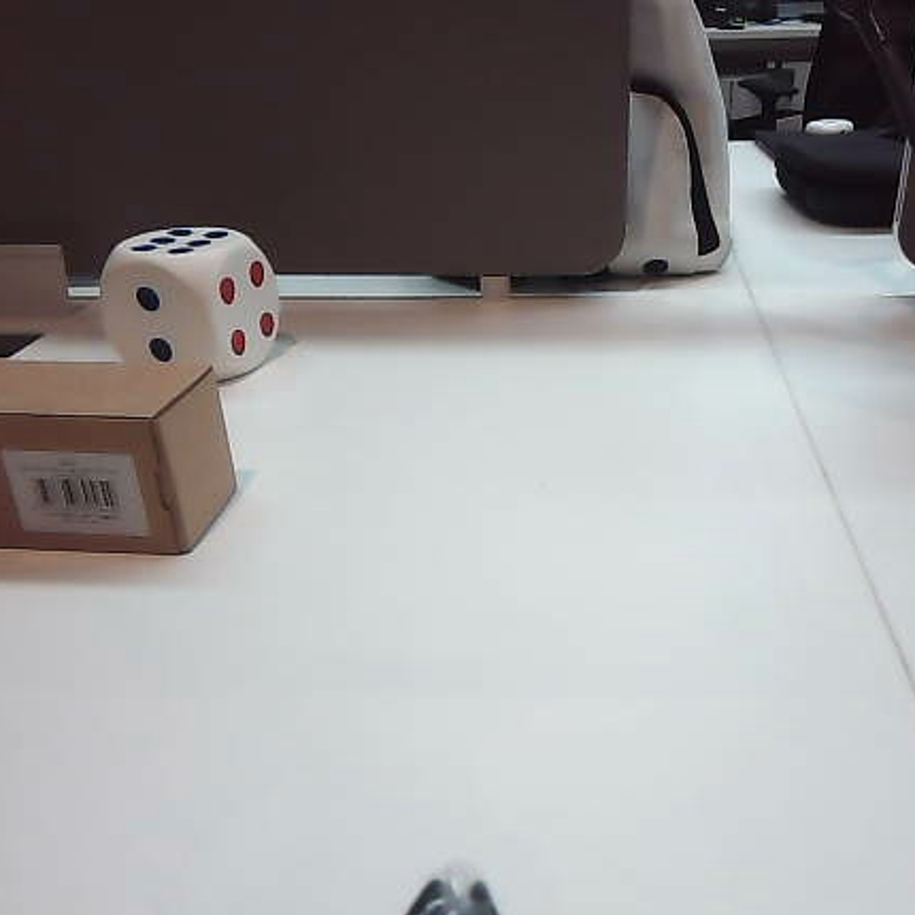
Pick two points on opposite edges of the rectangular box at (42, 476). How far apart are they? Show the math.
Actual span ≈ 8.9 cm
Edge pixels: (41, 547), (46, 362)
Span in pixels = √((46 − 41)² + (547 − 362)²) = 185 px
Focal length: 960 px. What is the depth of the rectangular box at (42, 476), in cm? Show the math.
Distance from the camera = focal length × actual span ÷ span in pixels = 960 × 8.9 ÷ 185 = 46.2 cm
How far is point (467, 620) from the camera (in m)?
0.390
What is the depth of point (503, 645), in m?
0.374
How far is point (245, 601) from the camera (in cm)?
40.5
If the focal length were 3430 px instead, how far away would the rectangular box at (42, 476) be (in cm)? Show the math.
Distance from the camera = focal length × actual span ÷ span in pixels = 3430 × 8.9 ÷ 185 = 165.0 cm
